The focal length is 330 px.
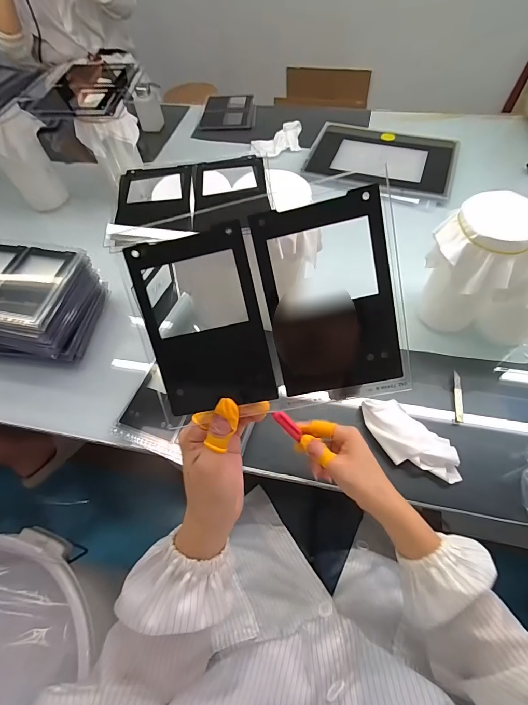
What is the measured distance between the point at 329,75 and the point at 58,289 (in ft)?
6.632

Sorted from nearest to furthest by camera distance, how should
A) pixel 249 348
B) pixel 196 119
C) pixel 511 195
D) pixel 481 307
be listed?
pixel 249 348
pixel 511 195
pixel 481 307
pixel 196 119

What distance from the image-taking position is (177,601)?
0.268 meters

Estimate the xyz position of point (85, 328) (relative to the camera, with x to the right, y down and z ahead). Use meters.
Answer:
(-0.321, -0.043, 0.603)

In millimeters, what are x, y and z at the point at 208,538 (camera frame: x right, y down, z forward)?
(-47, 156, 281)

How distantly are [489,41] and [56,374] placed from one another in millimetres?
2361

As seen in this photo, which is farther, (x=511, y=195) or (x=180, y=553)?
(x=511, y=195)

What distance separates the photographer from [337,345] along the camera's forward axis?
0.852 ft

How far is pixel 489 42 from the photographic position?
1.620m

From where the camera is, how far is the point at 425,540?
34.5 centimetres

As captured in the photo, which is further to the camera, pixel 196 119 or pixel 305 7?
pixel 305 7

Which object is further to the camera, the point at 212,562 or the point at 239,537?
the point at 239,537

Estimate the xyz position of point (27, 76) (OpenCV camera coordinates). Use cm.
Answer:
(-48.2, -56.3, 68.2)

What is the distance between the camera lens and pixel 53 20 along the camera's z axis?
3.696 ft

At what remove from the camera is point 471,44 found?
65.59 inches

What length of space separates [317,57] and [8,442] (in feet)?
8.682

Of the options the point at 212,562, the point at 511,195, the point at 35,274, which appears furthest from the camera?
the point at 35,274

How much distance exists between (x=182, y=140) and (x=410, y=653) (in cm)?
119.6

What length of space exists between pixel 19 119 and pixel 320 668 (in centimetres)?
102.3

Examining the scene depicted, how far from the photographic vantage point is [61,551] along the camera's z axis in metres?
0.673

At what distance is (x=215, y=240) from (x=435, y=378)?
0.635 metres

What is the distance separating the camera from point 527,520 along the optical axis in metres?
0.432

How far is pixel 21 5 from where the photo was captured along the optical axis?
109.0cm
